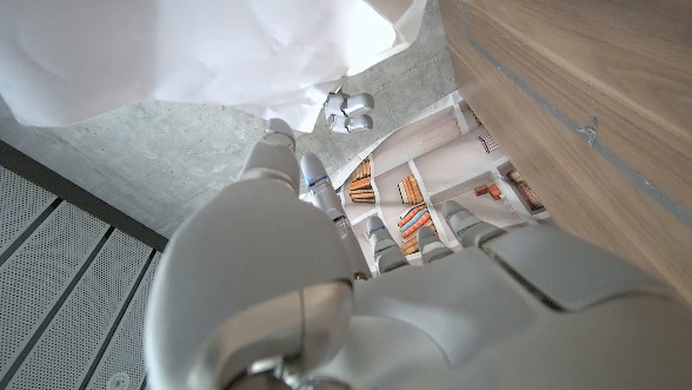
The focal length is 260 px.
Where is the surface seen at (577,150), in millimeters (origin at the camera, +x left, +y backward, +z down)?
(-335, -375, -59)

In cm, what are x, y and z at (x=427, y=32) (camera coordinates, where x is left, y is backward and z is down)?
(-26.5, -85.4, -48.1)

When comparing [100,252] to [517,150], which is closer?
[517,150]

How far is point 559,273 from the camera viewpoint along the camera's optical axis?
6.0cm

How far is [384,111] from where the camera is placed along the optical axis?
3.300 feet

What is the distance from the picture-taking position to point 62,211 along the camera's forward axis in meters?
1.065

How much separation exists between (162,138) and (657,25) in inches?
49.17

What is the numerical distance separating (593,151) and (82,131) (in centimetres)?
144.9

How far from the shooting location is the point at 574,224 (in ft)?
1.528

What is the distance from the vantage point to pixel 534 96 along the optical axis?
0.437 m

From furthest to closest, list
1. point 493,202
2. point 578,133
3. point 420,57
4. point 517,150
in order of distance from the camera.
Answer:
point 420,57
point 493,202
point 517,150
point 578,133

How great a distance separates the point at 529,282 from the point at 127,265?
1.541 meters

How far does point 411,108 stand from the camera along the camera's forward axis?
100.7 cm

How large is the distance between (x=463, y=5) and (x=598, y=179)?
0.462m

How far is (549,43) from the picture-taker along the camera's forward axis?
13.84 inches

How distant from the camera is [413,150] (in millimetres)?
949

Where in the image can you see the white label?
(204, 43)

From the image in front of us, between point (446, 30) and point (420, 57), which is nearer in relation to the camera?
point (446, 30)
